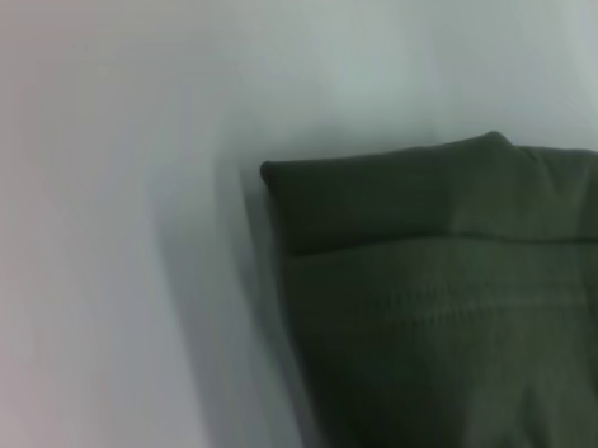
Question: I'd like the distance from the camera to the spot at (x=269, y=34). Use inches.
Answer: It's roughly 8.3 inches from the lens.

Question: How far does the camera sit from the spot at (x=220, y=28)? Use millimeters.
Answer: I'd say 199 millimeters.

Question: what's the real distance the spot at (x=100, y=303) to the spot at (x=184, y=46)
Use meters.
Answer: Around 0.068 meters.

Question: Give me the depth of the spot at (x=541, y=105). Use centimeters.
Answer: The spot at (x=541, y=105) sits about 31.3 centimeters away.

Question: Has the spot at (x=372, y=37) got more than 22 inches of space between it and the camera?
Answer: No.

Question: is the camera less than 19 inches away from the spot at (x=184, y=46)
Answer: Yes.

